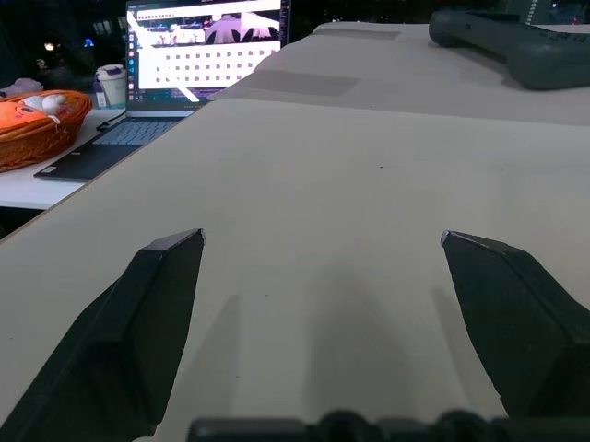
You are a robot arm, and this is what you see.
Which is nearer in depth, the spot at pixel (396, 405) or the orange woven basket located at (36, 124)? the spot at pixel (396, 405)
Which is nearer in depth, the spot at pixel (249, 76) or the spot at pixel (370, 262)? the spot at pixel (370, 262)
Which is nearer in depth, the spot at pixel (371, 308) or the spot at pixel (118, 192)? the spot at pixel (371, 308)
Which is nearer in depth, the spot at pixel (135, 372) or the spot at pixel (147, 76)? the spot at pixel (135, 372)
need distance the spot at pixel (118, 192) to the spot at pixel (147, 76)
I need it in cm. approximately 61.2 centimetres
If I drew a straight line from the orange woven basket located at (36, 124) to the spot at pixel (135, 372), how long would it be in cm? approximately 63.7 centimetres
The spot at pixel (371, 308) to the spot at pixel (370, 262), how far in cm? approximately 2.3 centimetres
